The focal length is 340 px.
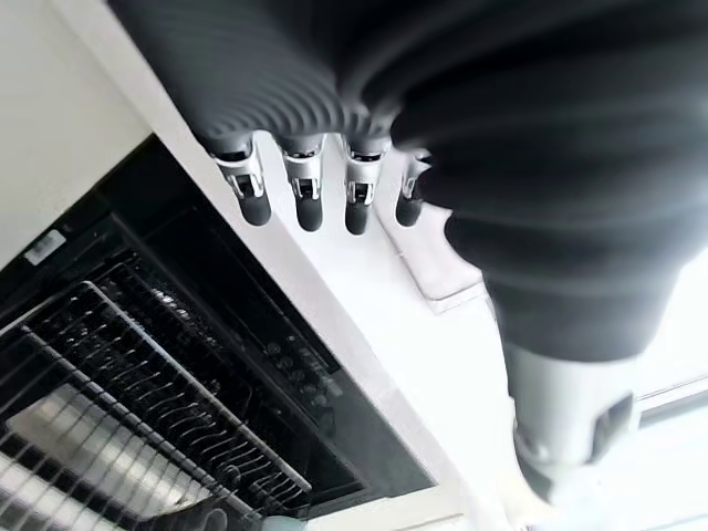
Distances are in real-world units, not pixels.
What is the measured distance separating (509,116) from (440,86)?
0.013m

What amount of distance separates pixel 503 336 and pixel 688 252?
56 mm

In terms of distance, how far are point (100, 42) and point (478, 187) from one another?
0.291 metres

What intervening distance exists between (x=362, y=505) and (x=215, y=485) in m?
0.227

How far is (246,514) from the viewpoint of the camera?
0.550 metres

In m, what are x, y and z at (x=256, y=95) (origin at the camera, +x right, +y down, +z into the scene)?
(-0.023, -0.042, 0.077)

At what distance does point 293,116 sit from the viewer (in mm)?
88

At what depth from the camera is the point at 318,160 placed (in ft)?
0.556

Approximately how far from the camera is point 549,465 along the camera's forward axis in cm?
16.2

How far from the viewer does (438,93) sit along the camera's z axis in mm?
64

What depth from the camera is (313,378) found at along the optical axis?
0.404 m

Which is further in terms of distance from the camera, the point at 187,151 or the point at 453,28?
the point at 187,151

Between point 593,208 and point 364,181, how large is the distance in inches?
4.75

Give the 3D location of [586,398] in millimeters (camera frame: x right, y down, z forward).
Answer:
(82, 41, 125)

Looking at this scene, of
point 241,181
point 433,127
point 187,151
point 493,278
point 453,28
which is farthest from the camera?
point 187,151

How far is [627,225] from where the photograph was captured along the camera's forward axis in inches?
2.76

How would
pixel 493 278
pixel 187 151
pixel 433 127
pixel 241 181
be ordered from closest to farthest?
pixel 433 127, pixel 493 278, pixel 241 181, pixel 187 151

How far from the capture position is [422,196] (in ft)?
0.297

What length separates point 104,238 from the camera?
31.9 cm

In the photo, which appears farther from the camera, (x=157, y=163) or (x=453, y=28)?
(x=157, y=163)

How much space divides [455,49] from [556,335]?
0.086 m

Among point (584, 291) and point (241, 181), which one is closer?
point (584, 291)

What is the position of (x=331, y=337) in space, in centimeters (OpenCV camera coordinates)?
(-3.1, 5.5, 35.9)
